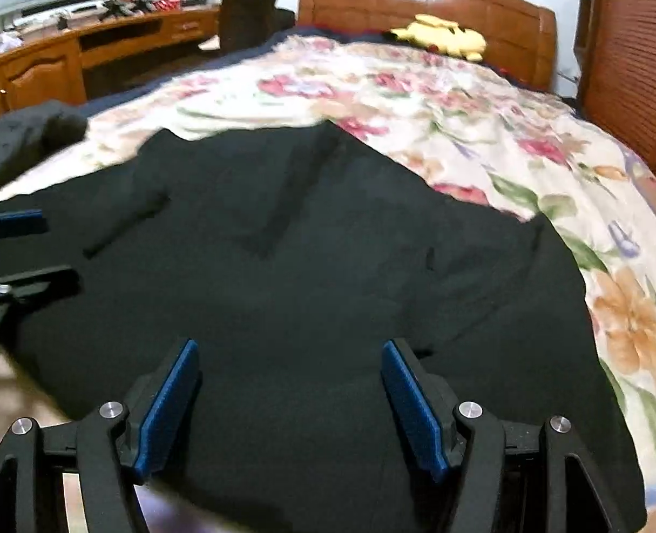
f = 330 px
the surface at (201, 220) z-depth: 21.4 cm
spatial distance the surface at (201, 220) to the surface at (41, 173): 34.5 cm
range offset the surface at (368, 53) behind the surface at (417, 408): 112.5 cm
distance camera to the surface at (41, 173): 33.9 cm
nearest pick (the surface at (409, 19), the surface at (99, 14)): the surface at (99, 14)
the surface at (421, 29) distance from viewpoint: 124.9 cm
